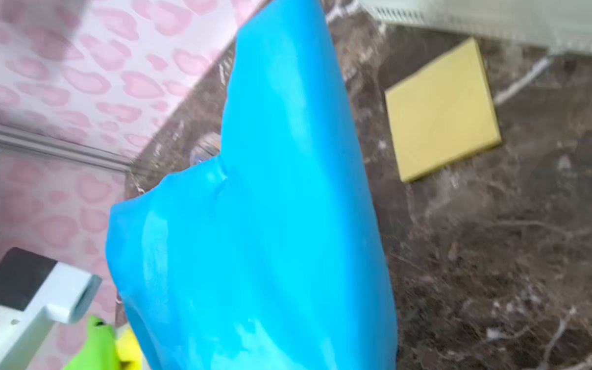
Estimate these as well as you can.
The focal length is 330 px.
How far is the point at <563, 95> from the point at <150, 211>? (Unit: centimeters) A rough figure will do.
Around 25 centimeters, point to point.

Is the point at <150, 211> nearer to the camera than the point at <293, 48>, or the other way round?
the point at <293, 48>

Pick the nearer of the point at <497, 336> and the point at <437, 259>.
the point at <497, 336>

